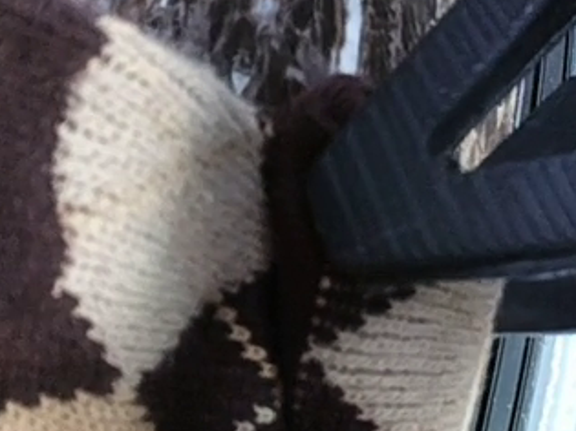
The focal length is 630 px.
Question: From the camera, how far is the surface at (434, 384)? Measure in mm.
Answer: About 75mm.

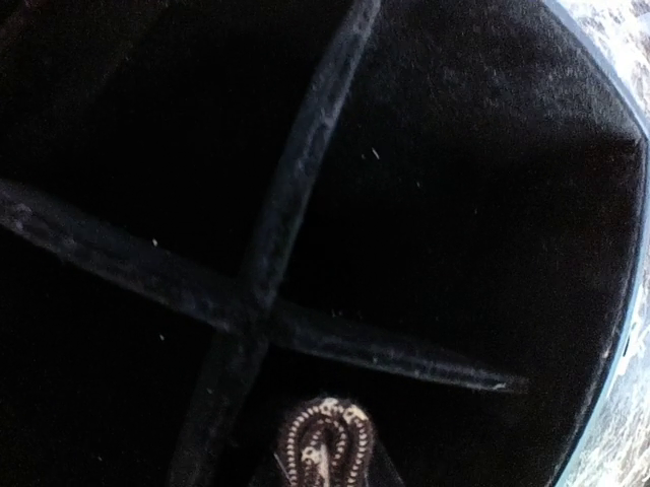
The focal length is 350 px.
Question: From the camera, how far is the surface at (397, 154)? Measure in mm.
Answer: About 121mm.

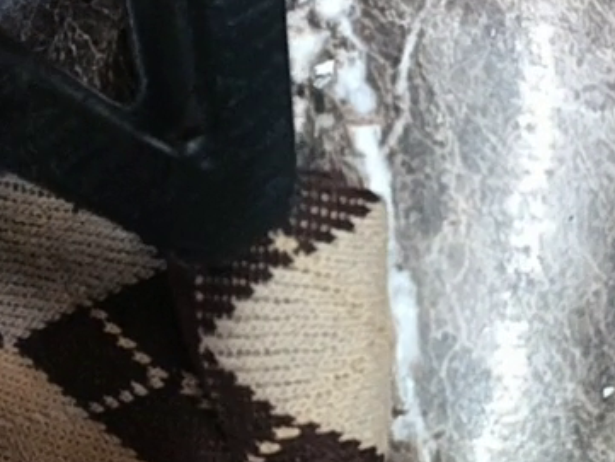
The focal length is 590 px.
Question: From the camera, how far is the surface at (605, 132)? Measure in mm.
Answer: About 104mm.

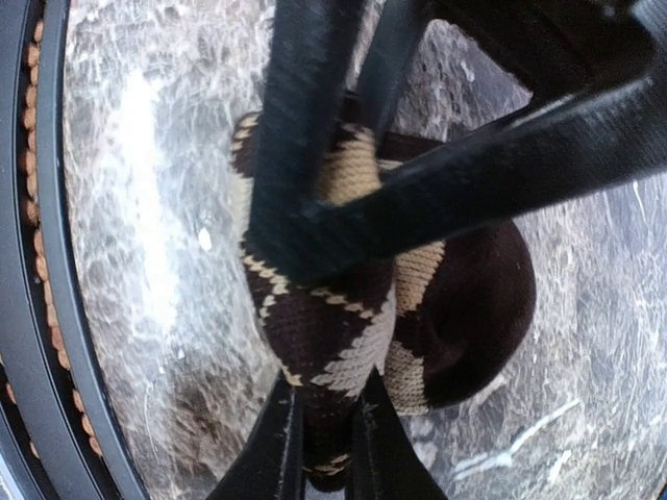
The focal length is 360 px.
Question: From the camera, how far is the surface at (118, 25)? Measure in mm.
Answer: About 88mm.

